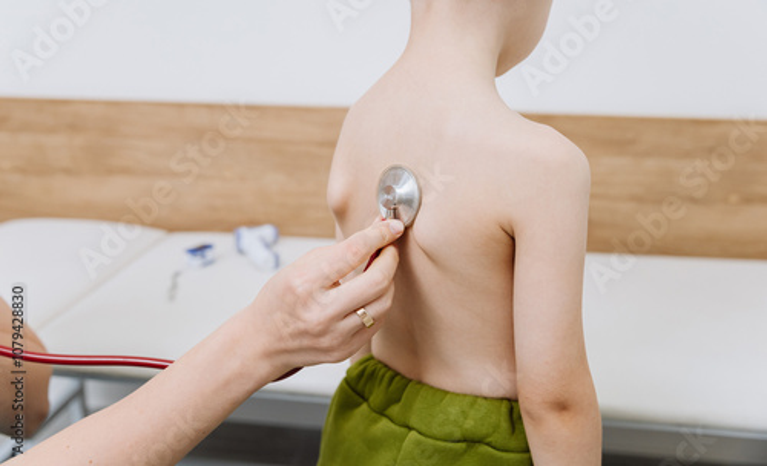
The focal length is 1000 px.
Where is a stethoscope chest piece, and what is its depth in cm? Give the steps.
Position in the image: (399, 195)
Edge pixels: (395, 166), (405, 226)
Apparent span = √((405 − 395)² + (226 − 166)²) = 61 px
Actual span ≈ 4.6 cm
Depth = focal length × actual span / apparent span = 1000 × 4.6 / 61 = 75.4 cm
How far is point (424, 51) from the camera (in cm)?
77.1
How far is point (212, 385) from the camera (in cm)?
71.5
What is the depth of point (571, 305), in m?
0.711
